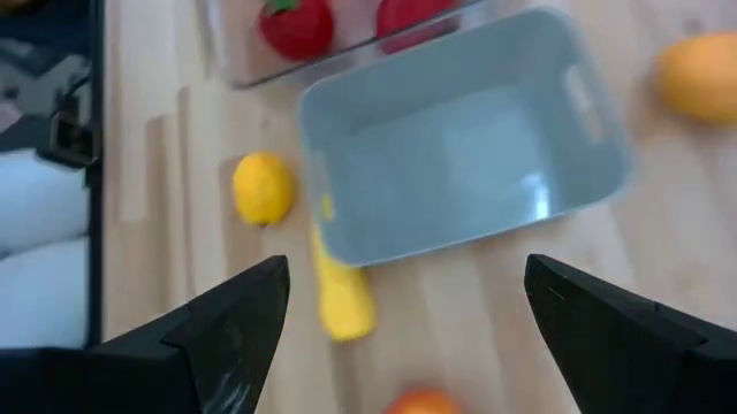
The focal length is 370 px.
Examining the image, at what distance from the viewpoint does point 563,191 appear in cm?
28.8

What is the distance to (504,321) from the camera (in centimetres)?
28.3

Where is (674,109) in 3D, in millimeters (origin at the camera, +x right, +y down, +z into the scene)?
(233, -79, 285)

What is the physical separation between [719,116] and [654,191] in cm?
6.1

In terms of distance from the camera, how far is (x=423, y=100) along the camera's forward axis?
0.315m

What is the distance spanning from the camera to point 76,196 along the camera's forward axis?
1.993ft

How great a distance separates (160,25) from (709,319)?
1.941 feet

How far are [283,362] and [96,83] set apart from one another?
1.304ft

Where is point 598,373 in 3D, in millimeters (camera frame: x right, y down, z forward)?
(47, 34, 77)

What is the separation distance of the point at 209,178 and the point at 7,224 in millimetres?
512

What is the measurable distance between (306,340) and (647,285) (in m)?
0.265

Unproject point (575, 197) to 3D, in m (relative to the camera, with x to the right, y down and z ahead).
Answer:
(0.153, -0.011, 0.280)

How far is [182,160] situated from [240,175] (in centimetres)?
11.3

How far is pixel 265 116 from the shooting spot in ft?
1.219

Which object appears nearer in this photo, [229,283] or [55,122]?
[229,283]

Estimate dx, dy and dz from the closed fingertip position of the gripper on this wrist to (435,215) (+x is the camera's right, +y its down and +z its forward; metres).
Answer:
(0.042, -0.015, 0.199)

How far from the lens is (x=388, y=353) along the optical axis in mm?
297

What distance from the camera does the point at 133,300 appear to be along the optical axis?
365 mm

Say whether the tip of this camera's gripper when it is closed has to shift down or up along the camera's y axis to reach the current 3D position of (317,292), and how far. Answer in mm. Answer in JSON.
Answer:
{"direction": "down", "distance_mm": 51}

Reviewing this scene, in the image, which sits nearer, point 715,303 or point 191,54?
point 715,303

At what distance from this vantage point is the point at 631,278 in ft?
0.884

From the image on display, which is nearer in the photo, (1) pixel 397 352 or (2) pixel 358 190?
(1) pixel 397 352

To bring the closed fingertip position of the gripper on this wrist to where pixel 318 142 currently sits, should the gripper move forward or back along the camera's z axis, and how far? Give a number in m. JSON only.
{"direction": "forward", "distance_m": 0.178}

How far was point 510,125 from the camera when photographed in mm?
309

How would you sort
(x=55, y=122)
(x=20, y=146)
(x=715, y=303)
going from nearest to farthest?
(x=715, y=303)
(x=55, y=122)
(x=20, y=146)

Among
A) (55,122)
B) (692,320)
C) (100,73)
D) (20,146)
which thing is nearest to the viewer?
(692,320)

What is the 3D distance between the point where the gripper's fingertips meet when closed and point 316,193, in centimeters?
16.3
